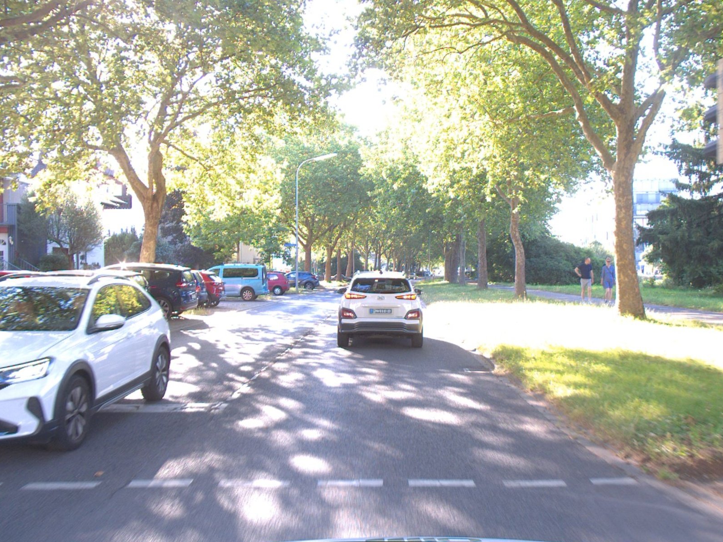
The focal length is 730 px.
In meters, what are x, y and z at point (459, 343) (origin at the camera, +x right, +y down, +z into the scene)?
(2.23, 1.56, 16.52)

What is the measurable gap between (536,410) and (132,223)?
5716cm

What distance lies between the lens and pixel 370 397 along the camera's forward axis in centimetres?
905

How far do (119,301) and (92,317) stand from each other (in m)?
0.91

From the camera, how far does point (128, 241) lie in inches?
2277

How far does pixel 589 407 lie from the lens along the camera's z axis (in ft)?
24.9

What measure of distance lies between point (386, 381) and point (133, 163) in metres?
22.9

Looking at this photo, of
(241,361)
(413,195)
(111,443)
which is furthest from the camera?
(413,195)

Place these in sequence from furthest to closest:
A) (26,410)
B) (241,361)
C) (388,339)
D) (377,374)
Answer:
1. (388,339)
2. (241,361)
3. (377,374)
4. (26,410)

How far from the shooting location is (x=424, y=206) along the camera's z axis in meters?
50.3

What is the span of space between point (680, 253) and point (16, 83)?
35.3m

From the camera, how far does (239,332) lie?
19298mm

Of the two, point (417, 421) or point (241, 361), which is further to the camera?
point (241, 361)

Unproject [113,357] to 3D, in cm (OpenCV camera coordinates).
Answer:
(-248, 83, 738)

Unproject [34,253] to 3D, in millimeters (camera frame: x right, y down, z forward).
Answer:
(-17304, -874, 39191)

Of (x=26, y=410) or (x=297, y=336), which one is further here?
(x=297, y=336)

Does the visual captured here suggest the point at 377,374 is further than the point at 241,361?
No

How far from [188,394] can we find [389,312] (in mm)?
5729

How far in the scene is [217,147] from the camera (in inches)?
1182

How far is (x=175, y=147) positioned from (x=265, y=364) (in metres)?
20.0

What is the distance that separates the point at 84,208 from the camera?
121 feet

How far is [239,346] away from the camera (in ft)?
51.5

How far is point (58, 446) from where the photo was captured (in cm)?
645
